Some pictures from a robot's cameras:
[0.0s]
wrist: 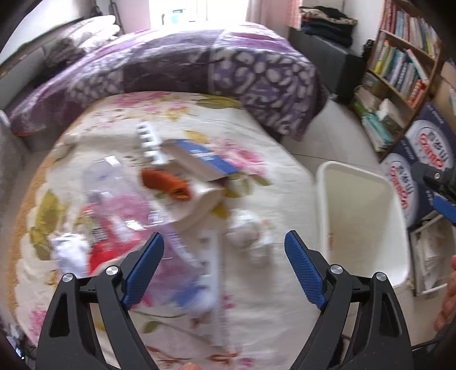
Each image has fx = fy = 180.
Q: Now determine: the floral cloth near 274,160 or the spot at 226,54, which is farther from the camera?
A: The spot at 226,54
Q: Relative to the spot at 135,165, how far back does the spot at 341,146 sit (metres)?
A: Approx. 0.423 m
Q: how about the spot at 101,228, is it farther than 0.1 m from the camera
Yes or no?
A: Yes
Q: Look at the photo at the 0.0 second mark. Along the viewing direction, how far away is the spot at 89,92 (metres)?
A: Approx. 0.385 m
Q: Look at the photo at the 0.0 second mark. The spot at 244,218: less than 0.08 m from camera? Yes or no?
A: No
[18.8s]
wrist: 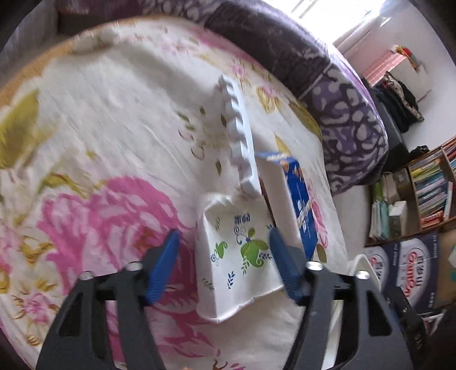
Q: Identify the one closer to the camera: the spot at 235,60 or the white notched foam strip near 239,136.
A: The white notched foam strip near 239,136
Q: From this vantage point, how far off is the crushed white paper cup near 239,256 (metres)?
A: Approx. 0.112 m
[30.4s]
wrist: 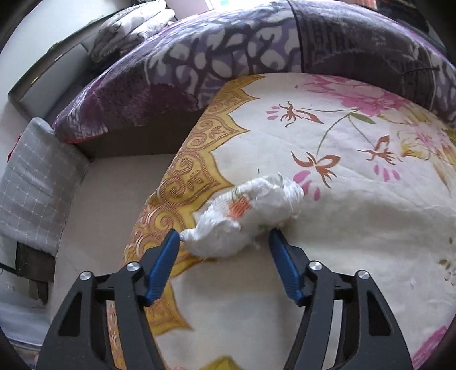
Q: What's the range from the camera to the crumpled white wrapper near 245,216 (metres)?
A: Approx. 0.102 m
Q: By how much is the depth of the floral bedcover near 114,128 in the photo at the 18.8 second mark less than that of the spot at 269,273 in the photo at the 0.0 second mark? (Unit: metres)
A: 0.052 m
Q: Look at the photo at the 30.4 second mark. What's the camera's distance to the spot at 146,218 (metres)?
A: Approx. 0.163 m
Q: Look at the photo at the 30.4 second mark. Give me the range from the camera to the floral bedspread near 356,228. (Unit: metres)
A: Approx. 0.094 m
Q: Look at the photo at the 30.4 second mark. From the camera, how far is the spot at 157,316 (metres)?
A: Approx. 0.111 m
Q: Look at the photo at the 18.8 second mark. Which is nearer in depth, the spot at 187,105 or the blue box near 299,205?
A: The blue box near 299,205
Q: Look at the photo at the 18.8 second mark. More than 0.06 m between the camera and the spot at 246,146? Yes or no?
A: Yes
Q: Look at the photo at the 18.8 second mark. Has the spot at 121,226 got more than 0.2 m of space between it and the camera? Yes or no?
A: No
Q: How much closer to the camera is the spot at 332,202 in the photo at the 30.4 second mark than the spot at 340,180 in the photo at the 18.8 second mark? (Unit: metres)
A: 0.233 m
